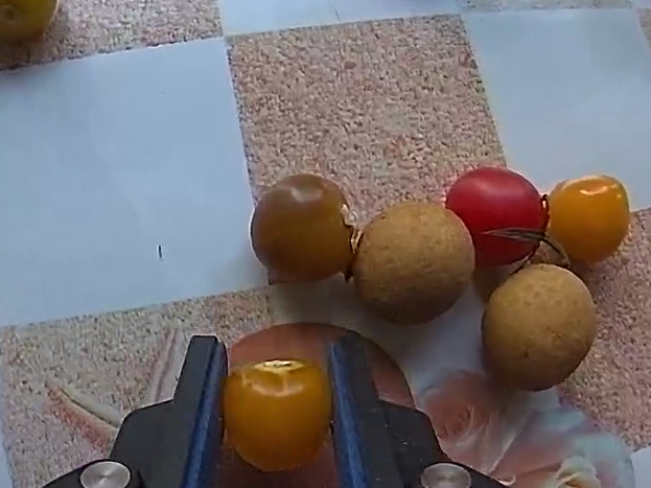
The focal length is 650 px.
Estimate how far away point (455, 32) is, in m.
0.17
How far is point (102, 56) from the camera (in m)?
0.16
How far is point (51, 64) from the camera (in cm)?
15.5
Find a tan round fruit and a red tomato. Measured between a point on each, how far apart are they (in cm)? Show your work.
Tan round fruit: pixel (541, 317), depth ≈ 12.7 cm
Red tomato: pixel (489, 199), depth ≈ 13.9 cm
Difference in the image plane ≈ 2.6 cm
Depth difference = 13.9 - 12.7 = 1.2 cm
Distance = sqrt(difference in the image plane^2 + depth difference^2) = sqrt(2.6^2 + 1.2^2) = 2.9 cm
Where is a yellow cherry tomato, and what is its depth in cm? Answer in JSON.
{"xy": [274, 401], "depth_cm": 11.1}
